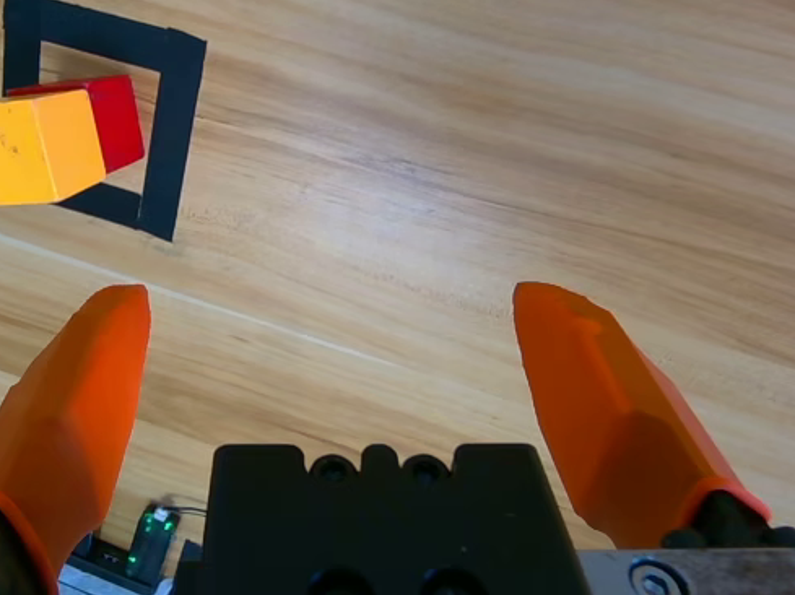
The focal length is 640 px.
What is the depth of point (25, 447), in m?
0.09
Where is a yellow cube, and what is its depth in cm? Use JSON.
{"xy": [26, 150], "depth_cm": 23.9}
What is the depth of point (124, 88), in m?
0.30
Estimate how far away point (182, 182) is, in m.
0.32
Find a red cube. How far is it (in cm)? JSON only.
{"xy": [114, 103], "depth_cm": 28.6}
